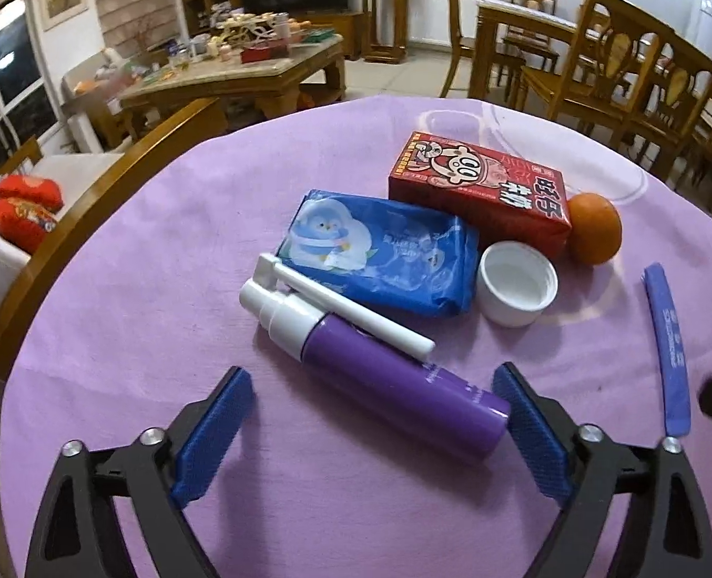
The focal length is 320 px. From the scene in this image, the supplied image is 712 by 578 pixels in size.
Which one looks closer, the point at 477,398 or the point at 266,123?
the point at 477,398

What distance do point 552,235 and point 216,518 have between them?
18.6 centimetres

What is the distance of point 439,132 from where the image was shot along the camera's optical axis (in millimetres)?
216

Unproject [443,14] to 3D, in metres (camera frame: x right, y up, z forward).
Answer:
(0.793, 2.635, 2.195)

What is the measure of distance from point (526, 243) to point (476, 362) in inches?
2.45

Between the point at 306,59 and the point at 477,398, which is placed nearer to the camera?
the point at 477,398

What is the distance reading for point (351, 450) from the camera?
0.353 feet

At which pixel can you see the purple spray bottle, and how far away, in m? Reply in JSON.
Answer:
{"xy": [380, 368], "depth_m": 0.103}

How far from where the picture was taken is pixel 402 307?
0.125 m

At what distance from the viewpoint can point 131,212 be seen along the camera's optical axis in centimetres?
18.6

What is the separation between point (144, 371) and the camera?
0.404 feet

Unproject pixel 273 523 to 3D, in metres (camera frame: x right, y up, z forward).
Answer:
(-0.031, -0.084, 0.091)

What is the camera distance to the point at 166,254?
0.163m

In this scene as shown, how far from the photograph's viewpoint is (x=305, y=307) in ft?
0.390

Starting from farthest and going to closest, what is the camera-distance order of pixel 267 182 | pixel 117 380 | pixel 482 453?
pixel 267 182 → pixel 117 380 → pixel 482 453

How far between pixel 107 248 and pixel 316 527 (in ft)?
0.659

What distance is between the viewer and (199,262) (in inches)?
6.23

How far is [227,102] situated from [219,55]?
357mm
